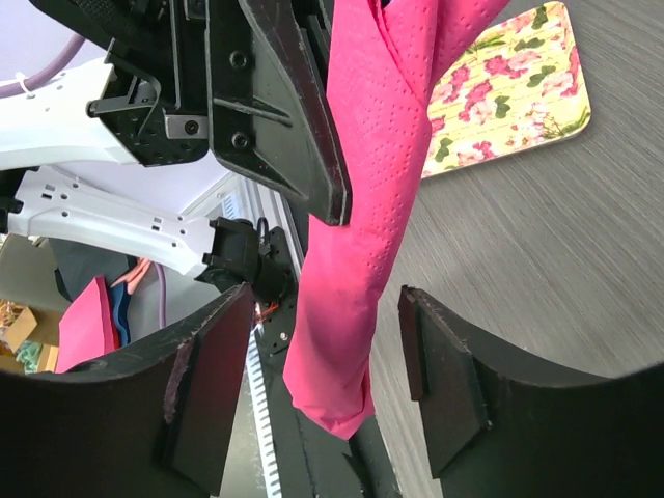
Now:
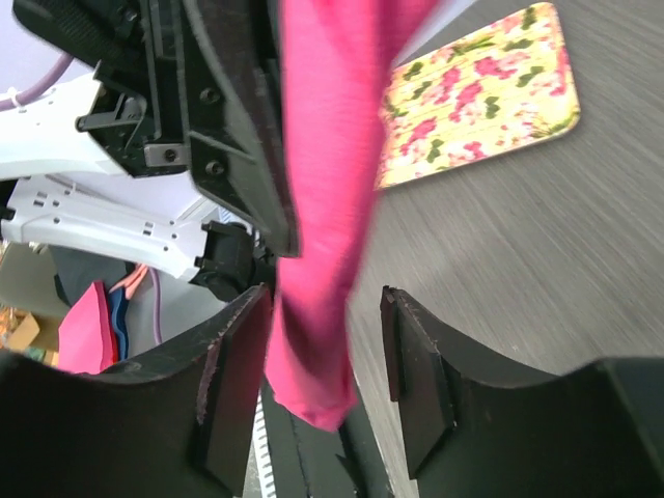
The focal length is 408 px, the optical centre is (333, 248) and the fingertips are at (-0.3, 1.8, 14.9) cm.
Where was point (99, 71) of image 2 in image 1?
[111, 51]
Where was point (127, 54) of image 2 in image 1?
[142, 32]
